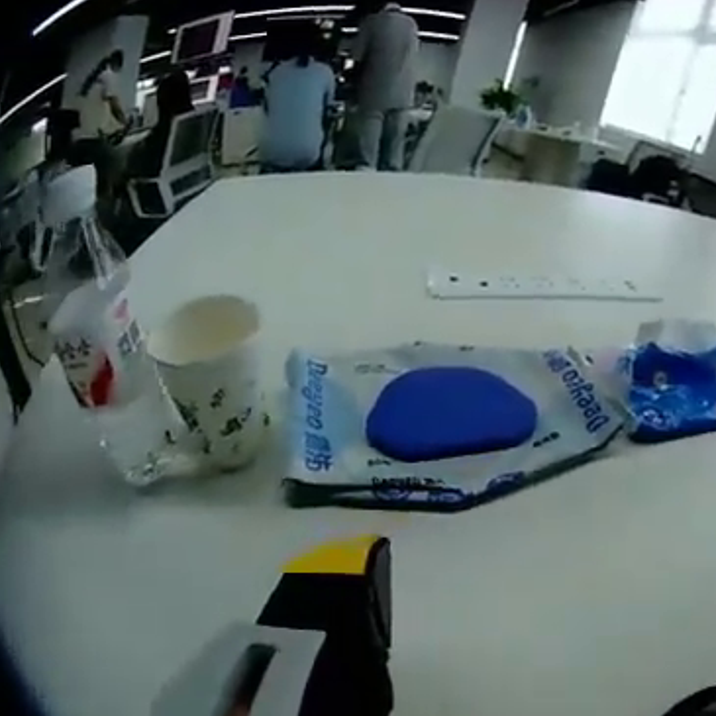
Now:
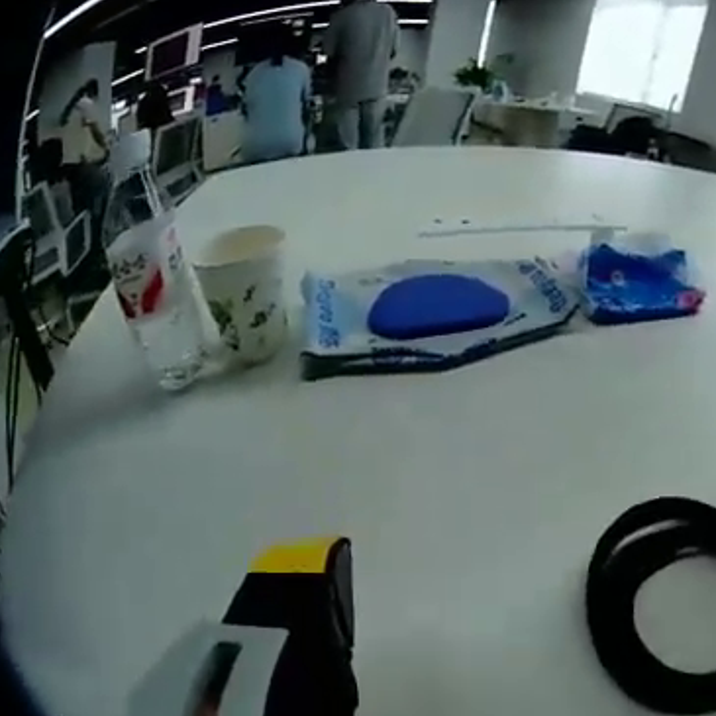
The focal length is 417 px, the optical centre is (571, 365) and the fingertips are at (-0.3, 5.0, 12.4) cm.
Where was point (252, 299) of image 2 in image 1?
[221, 404]
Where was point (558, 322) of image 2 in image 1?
[595, 447]
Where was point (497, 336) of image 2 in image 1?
[525, 468]
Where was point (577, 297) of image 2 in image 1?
[620, 414]
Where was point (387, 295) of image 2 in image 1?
[391, 393]
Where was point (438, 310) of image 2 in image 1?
[453, 422]
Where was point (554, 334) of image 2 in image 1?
[590, 460]
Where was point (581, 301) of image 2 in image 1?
[624, 419]
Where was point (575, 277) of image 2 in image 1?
[616, 384]
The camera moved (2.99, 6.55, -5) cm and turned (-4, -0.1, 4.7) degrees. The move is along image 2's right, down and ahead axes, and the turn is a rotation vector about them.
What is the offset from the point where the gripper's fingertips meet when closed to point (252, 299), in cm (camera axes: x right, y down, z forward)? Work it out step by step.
Match in image 1: (221, 404)
Lens distortion: too large to triangulate
Depth ≈ 20.5 cm
Right of the camera ≈ -20.4 cm
Down from the camera ≈ -4.2 cm
From the fingertips = (right, down, depth) - fingertips = (-20.4, -4.2, 20.5) - (-0.3, 5.0, 12.4) = (-20.1, -9.2, 8.1) cm
Between the fingers? no
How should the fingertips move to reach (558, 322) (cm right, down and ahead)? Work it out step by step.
Match in image 1: (595, 447)
Lens distortion: small
With the camera's turn undone = (595, 447) rotated by (4, 0.1, -4.7) degrees = (601, 415)
Shift in y = 415 - 322 = 93 px
Pixels from centre = 415 - 365 = 50 px
Depth = (focal length · move down - pixels from centre · move ahead) / shift = (417 · 6.55 - 50 · (-5)) / 93 = (2731.35 - (-250)) / 93 = 2981.35 / 93 = 32.1 cm
Right of the camera = (x - centre x) · depth / focal length = (558 - 571) · 32.1 / 417 = -1.0 cm
Down from the camera = (y - centre y) · depth / focal length = (322 - 365) · 32.1 / 417 = -3.3 cm
From the fingertips = (right, down, depth) - fingertips = (-1.0, -3.3, 32.1) - (-0.3, 5.0, 12.4) = (-0.7, -8.3, 19.7) cm
Between the fingers? no
